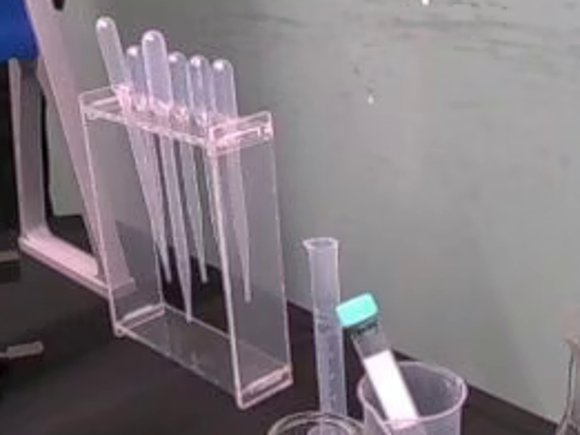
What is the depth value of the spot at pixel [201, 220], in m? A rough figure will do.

Estimated at 0.60 metres.

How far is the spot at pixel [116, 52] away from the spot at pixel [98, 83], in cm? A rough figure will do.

I'd say 88 centimetres.

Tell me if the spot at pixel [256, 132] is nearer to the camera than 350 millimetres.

No

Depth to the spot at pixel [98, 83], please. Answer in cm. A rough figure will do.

146 centimetres or so.

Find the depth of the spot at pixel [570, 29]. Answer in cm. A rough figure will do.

The depth is 75 centimetres.

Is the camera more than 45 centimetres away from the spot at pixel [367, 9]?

Yes

